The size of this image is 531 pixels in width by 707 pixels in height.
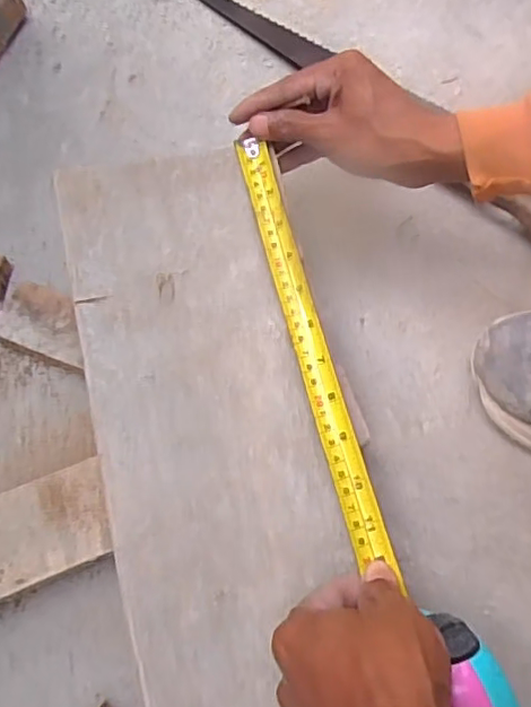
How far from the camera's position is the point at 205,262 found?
0.430 meters

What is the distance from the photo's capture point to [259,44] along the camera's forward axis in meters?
0.581

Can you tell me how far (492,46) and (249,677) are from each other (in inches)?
23.05

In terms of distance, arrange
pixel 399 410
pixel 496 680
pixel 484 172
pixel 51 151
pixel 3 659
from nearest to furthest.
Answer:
pixel 496 680
pixel 484 172
pixel 3 659
pixel 399 410
pixel 51 151

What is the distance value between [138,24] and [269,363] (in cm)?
39.9

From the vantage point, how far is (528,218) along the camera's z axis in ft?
1.607

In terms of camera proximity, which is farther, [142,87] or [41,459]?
[142,87]

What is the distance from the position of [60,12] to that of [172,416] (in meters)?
0.449

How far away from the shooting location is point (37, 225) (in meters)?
0.521

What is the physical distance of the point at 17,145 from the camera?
0.559 m

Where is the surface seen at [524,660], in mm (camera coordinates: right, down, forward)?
(165, 191, 413)

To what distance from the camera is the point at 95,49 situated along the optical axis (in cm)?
58.9

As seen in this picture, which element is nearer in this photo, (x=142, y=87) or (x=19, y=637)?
(x=19, y=637)

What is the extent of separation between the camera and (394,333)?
0.494 metres

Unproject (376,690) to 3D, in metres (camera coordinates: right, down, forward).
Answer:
(0.043, 0.126, 0.252)

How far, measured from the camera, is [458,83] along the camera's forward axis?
0.577m

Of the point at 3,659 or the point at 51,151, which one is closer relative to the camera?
the point at 3,659

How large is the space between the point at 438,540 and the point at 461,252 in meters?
0.230

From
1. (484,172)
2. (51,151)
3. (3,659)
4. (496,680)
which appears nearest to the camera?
(496,680)

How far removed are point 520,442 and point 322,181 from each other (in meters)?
0.267

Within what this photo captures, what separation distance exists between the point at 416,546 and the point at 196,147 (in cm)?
36.9

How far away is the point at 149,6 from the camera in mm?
608

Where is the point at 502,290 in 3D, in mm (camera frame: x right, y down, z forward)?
(194, -52, 505)
